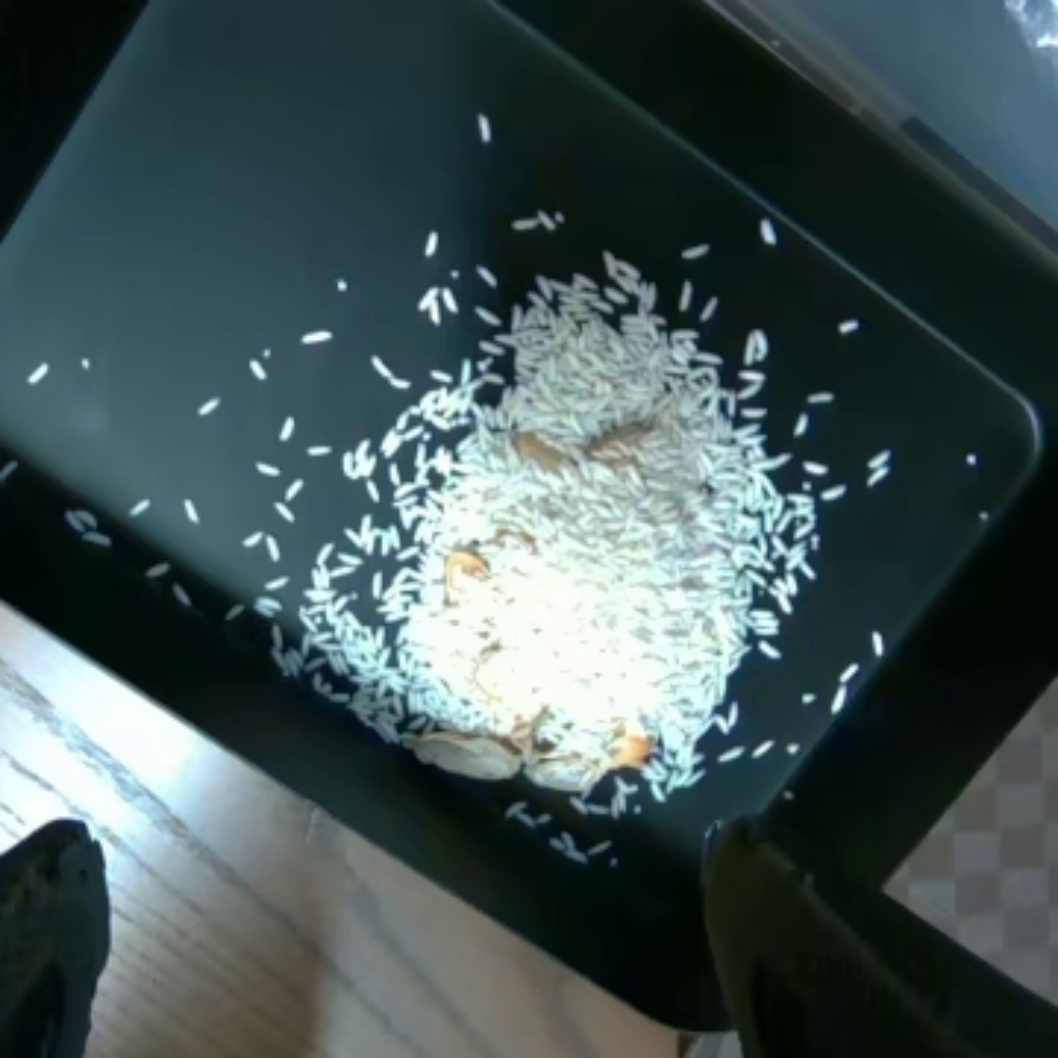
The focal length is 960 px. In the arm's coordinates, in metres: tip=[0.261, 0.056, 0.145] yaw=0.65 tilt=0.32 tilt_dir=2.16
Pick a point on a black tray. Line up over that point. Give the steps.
Black tray: at (263, 163)
Going straight down, the gripper lands at: (382, 581)
Gap right in the image ≈ -0.030 m
Gap up in the image ≈ 0.104 m
Image right, in the arm's axes = (cos(yaw), sin(yaw)) = (cos(0.65), sin(0.65)) = (0.796, 0.605)
Image up, in the arm's axes = (-sin(yaw), cos(yaw)) = (-0.605, 0.796)
Move = gap right × image right + gap up × image up = -0.030 × (0.796, 0.605) + 0.104 × (-0.605, 0.796) = (-0.087, 0.065) m
Goal = tip + move = (0.261, 0.056) + (-0.087, 0.065) = (0.174, 0.121) m
Length of the move = √((-0.087)² + 0.065²) = 0.109 m
Lined up to begin with (within 0.02 m)? 0.109 ≥ 0.02, so no
